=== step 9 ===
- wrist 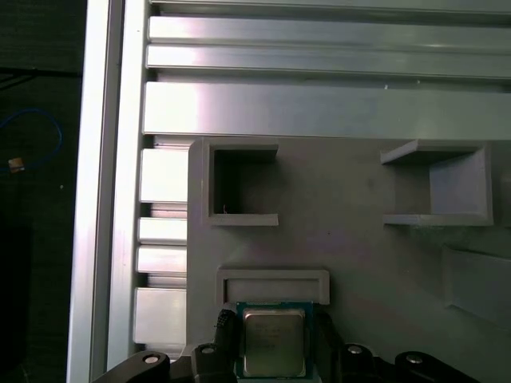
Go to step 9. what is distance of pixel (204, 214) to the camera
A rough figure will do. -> 0.14m.
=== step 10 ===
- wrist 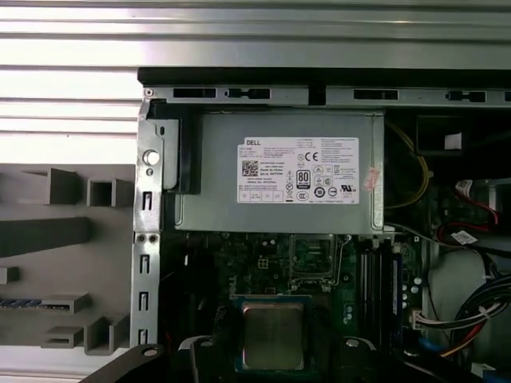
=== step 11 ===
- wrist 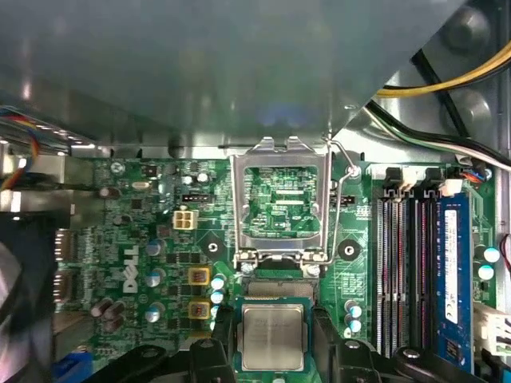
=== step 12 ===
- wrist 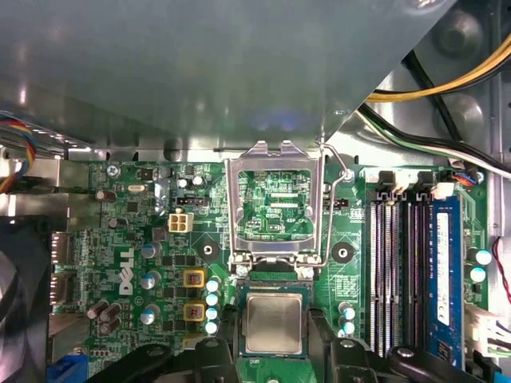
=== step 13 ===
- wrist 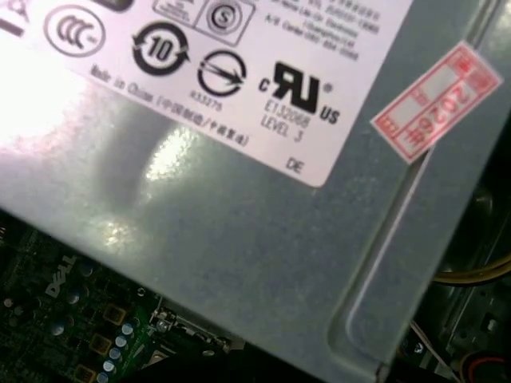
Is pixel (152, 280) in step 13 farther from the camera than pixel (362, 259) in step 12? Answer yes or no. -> No.
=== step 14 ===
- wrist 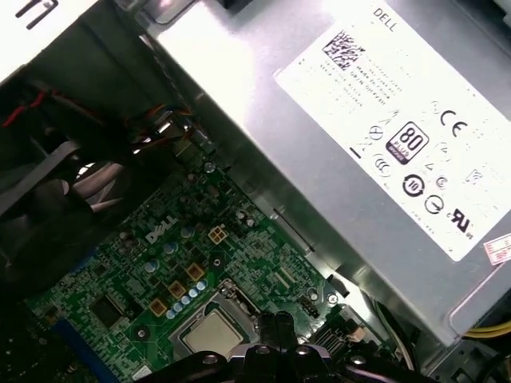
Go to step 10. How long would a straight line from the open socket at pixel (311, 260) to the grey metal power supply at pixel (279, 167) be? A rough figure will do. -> 0.17m.
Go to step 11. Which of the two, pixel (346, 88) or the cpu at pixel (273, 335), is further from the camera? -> The cpu at pixel (273, 335).
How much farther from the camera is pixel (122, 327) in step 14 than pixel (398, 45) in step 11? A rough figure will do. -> 0.16m.
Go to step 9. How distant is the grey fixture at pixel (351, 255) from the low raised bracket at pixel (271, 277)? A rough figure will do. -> 0.05m.
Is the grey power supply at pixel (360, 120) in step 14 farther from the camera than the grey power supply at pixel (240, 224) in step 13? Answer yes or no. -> Yes.
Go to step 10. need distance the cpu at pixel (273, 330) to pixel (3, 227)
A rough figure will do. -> 0.22m.
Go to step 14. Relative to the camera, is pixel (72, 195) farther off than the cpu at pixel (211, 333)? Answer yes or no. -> No.
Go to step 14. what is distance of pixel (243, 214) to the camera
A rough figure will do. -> 0.22m.
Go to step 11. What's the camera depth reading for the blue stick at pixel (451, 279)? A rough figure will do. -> 0.15m.
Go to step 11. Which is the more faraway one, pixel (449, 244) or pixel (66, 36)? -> Pixel (449, 244).
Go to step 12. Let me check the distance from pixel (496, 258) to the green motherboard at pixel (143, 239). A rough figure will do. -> 0.20m.
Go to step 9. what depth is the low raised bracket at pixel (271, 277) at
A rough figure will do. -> 0.16m.
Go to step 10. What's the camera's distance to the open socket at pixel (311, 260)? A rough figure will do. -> 0.34m.
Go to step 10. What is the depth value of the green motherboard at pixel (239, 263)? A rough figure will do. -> 0.34m.
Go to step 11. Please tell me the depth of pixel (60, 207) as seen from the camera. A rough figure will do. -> 0.15m.
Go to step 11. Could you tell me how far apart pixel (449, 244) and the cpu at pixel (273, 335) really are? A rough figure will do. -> 0.10m.
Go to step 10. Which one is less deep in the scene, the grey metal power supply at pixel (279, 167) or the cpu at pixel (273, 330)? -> The cpu.
